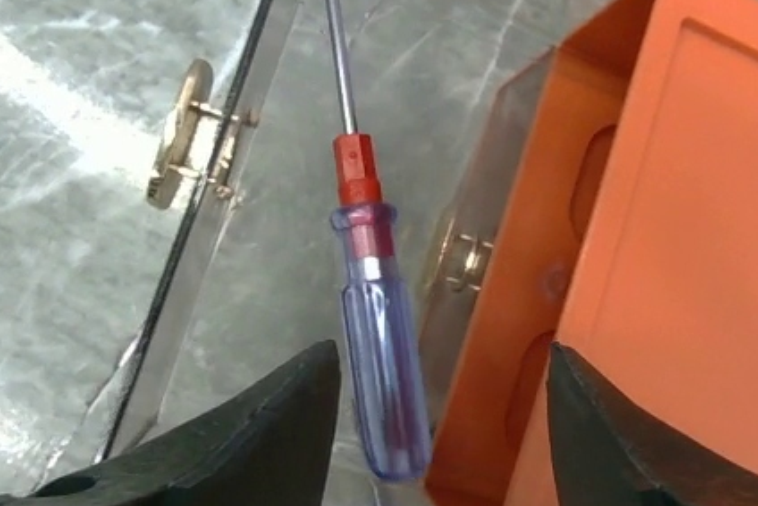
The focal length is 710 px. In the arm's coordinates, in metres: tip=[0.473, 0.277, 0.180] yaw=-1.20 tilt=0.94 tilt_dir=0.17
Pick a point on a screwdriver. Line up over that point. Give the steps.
Screwdriver: at (381, 367)
Where the gripper would land: (397, 345)
Error right in the picture ≈ -0.004 m
Error up in the picture ≈ -0.006 m
Picture right, in the arm's axes = (cos(yaw), sin(yaw)) = (cos(-1.20), sin(-1.20)) = (0.362, -0.932)
Picture up, in the arm's axes = (-sin(yaw), cos(yaw)) = (0.932, 0.362)
Move = error right × picture right + error up × picture up = -0.004 × (0.362, -0.932) + (-0.006) × (0.932, 0.362) = (-0.007, 0.002) m
Goal = tip + move = (0.473, 0.277) + (-0.007, 0.002) = (0.466, 0.279) m
Length of the move = √((-0.007)² + 0.002²) = 0.007 m
Lined up before moving (within 0.02 m)? 0.007 < 0.02, so yes
